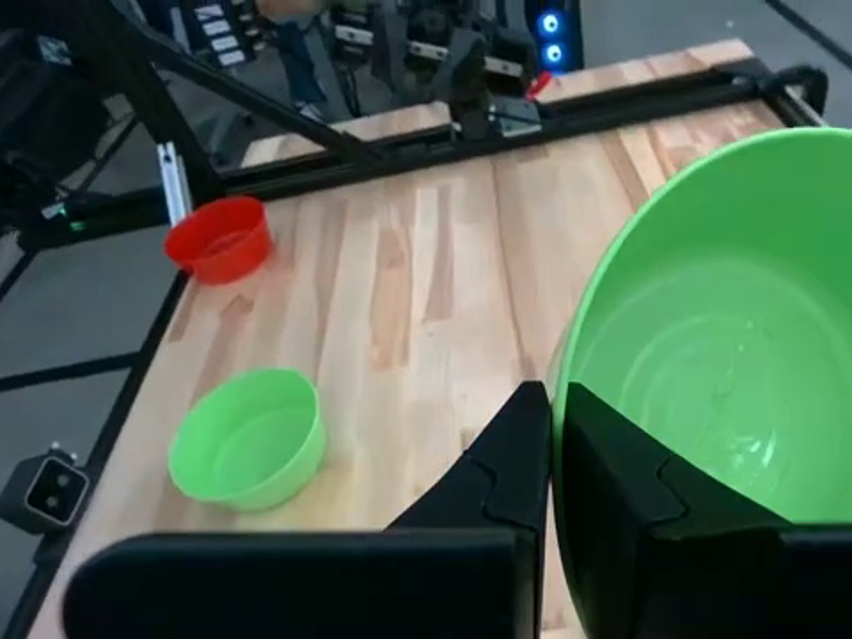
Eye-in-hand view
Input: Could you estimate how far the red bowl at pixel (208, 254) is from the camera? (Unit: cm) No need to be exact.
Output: Roughly 69 centimetres.
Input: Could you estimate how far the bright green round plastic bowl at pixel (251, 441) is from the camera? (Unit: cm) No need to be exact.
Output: Roughly 49 centimetres.
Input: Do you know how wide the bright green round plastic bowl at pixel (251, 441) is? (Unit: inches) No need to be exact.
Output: It measures about 5 inches.
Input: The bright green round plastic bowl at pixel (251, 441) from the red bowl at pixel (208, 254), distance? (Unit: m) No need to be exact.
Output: ~0.31 metres
